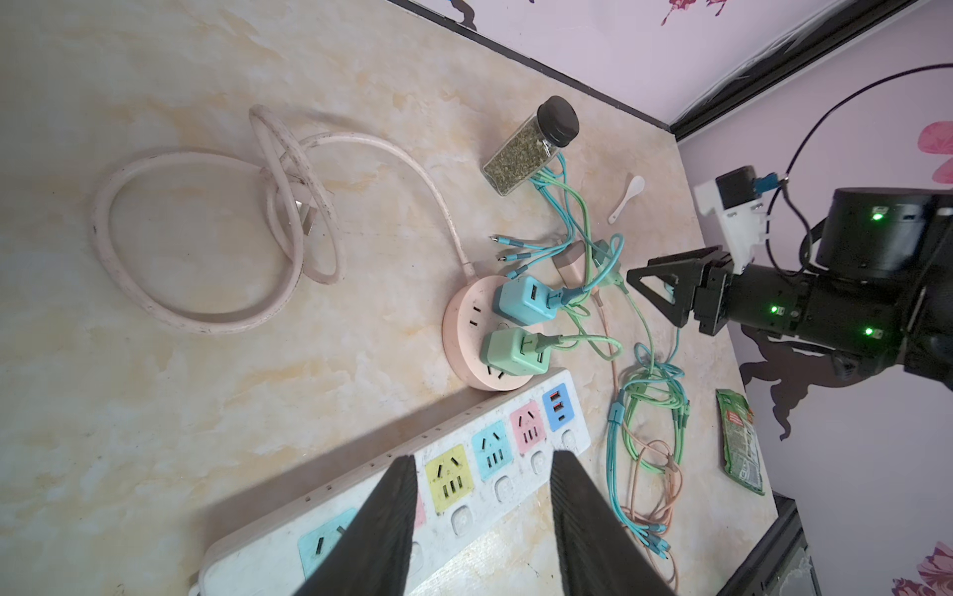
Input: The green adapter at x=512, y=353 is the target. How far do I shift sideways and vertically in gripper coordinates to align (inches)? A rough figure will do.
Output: 1 in right / 3 in down.
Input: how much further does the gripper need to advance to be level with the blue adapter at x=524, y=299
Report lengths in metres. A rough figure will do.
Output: 0.18 m.
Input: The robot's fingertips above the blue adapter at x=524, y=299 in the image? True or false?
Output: False.
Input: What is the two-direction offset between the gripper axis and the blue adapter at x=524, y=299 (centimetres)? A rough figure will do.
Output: 4 cm right / 5 cm down.
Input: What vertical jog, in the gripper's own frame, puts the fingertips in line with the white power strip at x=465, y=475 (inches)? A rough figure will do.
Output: 6 in down.
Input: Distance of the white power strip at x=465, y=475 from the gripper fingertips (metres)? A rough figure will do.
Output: 0.19 m.
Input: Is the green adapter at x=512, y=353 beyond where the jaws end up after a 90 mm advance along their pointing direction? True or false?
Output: True.
